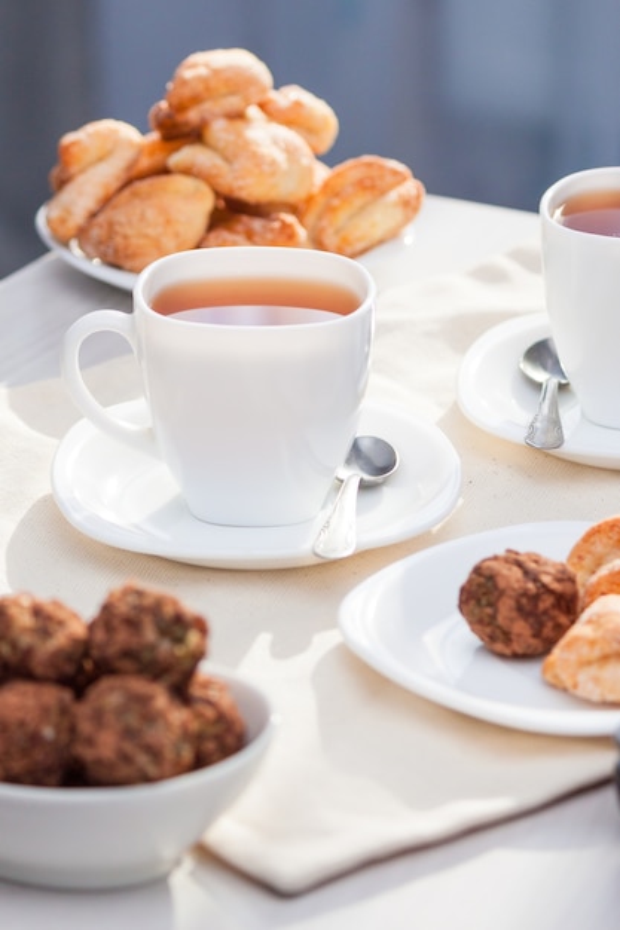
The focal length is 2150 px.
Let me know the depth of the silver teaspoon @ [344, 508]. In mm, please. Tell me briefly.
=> 754 mm from the camera.
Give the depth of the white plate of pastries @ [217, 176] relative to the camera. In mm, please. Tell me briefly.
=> Estimated at 985 mm.
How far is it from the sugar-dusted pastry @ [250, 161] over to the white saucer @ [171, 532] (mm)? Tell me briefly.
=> Around 283 mm, point to point.
